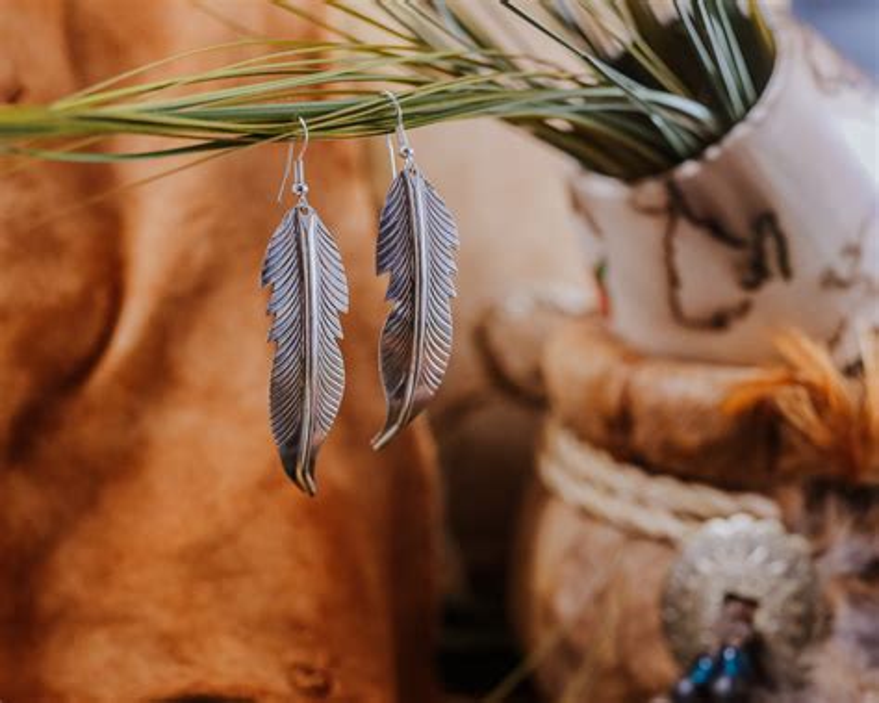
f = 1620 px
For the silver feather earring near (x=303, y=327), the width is 0.013 meters.
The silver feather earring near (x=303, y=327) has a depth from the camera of 0.289 meters.
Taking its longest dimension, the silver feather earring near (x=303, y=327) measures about 0.067 meters.
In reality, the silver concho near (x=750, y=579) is 0.039 meters wide.
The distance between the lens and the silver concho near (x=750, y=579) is 0.375 meters.
